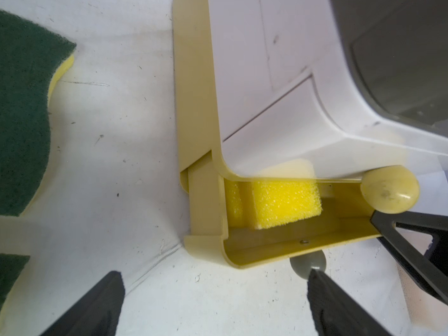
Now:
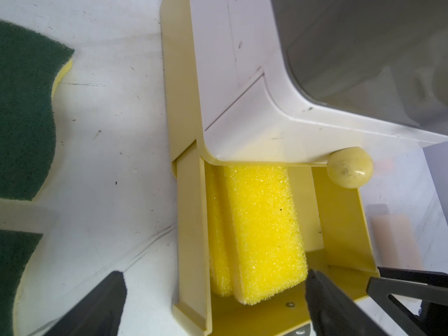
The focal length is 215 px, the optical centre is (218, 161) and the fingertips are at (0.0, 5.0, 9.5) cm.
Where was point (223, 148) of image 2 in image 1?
[246, 163]
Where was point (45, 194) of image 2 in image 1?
[36, 207]
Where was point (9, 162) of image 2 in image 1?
out of view
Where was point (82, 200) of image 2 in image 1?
[78, 215]
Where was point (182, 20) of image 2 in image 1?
[198, 17]
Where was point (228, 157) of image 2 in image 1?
[250, 173]
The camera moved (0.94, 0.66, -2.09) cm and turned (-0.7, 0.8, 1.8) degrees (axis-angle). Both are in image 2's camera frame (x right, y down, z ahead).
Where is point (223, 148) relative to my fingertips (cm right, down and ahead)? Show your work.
Match in image 1: (246, 163)
Lens distortion: small
With the camera's turn undone = (246, 163) rotated by (0.7, -0.8, -1.8) degrees = (243, 160)
Parallax in x = 243 − 223 = 20 px
Pixels from centre = 243 − 218 = 25 px
Depth = (focal length × move right − pixels from centre × move ahead) ÷ parallax = (215 × 0.94 − 25 × (-2.09)) ÷ 20 = (202.1 − (-52.25)) ÷ 20 = 254.35 ÷ 20 = 12.7 cm
Right of the camera = (x − centre x) × depth ÷ focal length = (223 − 218) × 12.7 ÷ 215 = 0.3 cm
Down from the camera = (y − centre y) × depth ÷ focal length = (148 − 161) × 12.7 ÷ 215 = -0.8 cm
From the fingertips = (right, down, depth) − fingertips = (0.3, -0.8, 12.7) − (0.0, 5.0, 9.5) = (0.3, -5.8, 3.2) cm
Between the fingers? no
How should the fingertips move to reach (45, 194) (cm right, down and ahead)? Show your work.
Match in image 1: (36, 207)
Lens distortion: small
With the camera's turn undone = (36, 207) rotated by (0.7, -0.8, -1.8) degrees = (33, 211)
Parallax in y = 211 − 194 = 17 px
Pixels from centre = 211 − 161 = 50 px
Depth = (focal length × move down − pixels from centre × move ahead) ÷ parallax = (215 × 0.66 − 50 × (-2.09)) ÷ 17 = (141.9 − (-104.5)) ÷ 17 = 246.4 ÷ 17 = 14.5 cm
Right of the camera = (x − centre x) × depth ÷ focal length = (45 − 218) × 14.5 ÷ 215 = -11.7 cm
Down from the camera = (y − centre y) × depth ÷ focal length = (194 − 161) × 14.5 ÷ 215 = 2.2 cm
From the fingertips = (right, down, depth) − fingertips = (-11.7, 2.2, 14.5) − (0.0, 5.0, 9.5) = (-11.7, -2.8, 5.0) cm
Between the fingers? no
